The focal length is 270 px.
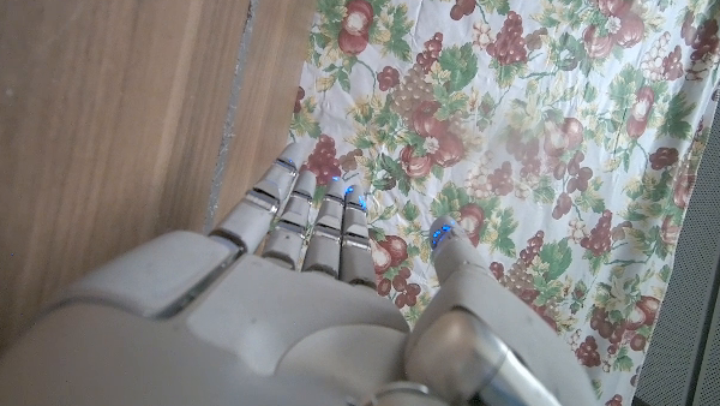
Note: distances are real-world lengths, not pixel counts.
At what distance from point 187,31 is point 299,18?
0.290m

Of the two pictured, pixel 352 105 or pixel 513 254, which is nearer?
pixel 352 105

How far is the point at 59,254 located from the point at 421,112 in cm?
51.4

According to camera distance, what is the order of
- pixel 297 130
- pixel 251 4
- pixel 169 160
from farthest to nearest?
pixel 297 130 > pixel 251 4 > pixel 169 160

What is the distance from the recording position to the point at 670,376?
1.037 m

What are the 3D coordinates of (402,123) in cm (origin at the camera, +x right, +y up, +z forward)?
(8.2, 14.3, 52.3)

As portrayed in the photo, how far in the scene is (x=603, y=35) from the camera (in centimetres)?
54.1

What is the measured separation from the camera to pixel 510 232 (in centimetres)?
55.7

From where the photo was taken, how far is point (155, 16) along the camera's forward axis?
13.3 cm

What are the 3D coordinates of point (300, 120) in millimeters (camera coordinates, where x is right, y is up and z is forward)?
(-112, 143, 507)

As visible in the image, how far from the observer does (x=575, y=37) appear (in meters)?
0.537

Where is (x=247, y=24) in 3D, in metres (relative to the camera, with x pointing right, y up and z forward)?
(-0.098, 0.143, 0.235)

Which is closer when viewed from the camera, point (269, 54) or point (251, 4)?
point (251, 4)

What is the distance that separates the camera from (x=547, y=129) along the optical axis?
0.547 meters

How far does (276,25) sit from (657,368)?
1.693 meters

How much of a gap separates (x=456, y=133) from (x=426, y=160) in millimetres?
76

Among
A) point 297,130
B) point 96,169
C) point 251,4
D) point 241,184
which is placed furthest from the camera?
point 297,130

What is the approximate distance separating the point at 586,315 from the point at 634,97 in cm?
43.4

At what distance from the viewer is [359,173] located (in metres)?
0.522

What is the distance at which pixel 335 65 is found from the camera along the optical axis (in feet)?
1.662

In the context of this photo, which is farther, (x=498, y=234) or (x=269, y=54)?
(x=498, y=234)

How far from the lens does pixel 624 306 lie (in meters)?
0.583

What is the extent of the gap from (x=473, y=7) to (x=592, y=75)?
27.2 cm
